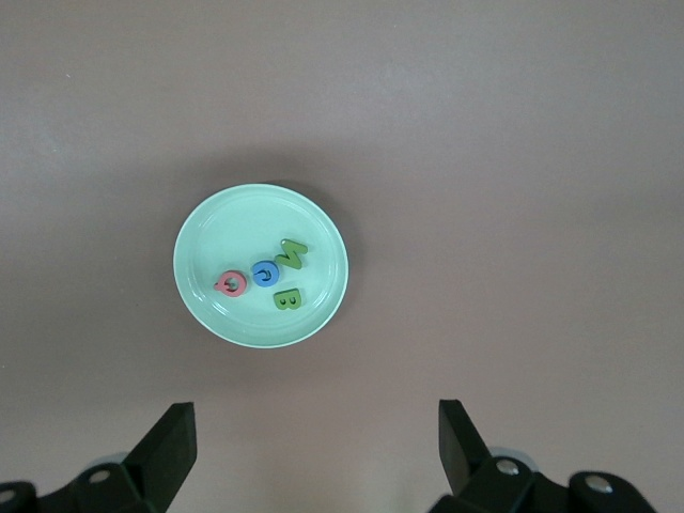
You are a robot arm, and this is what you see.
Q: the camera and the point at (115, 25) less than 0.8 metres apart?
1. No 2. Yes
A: 2. Yes
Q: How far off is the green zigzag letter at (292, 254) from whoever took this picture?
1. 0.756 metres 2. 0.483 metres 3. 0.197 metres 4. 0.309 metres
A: 2. 0.483 metres
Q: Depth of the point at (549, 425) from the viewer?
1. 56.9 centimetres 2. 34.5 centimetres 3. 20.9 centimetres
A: 1. 56.9 centimetres
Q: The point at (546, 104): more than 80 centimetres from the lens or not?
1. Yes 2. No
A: 2. No
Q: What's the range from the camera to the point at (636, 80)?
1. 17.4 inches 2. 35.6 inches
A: 1. 17.4 inches
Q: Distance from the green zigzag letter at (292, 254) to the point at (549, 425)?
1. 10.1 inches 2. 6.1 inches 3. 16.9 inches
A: 3. 16.9 inches
